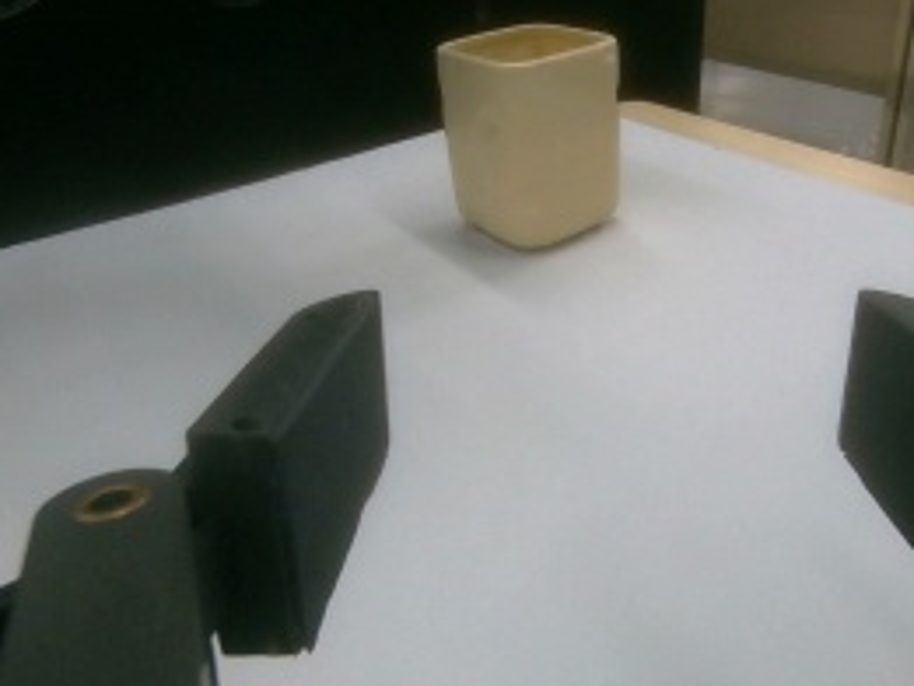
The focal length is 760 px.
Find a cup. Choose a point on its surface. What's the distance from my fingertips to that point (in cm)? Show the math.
Where the fingertips would meet: at (605, 334), depth ≈ 11.2 cm
Cup: at (527, 75), depth ≈ 39.1 cm
Forward = object depth − fingertip depth = 39.1 − 11.2 = 27.9 cm
Right of the fingertips ≈ -1.8 cm
Down from the fingertips ≈ -11.7 cm
Straight-line distance = √(forward² + right² + down²) = √(27.9² + (-1.8)² + (-11.7)²) = 30.3 cm
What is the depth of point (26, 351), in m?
0.39
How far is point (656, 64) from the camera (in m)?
1.40
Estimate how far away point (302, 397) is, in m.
0.08
